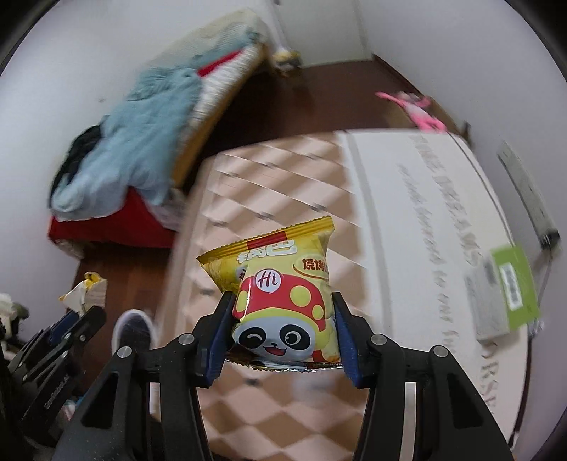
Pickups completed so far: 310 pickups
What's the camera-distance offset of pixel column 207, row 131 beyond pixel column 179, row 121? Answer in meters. 0.203 metres.
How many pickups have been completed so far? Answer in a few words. 310 pickups
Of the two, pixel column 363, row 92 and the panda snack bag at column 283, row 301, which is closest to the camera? The panda snack bag at column 283, row 301.
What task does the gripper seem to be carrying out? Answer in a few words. Picking up a snack bag
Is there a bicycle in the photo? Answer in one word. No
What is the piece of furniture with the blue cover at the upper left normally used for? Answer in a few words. Sleeping or resting
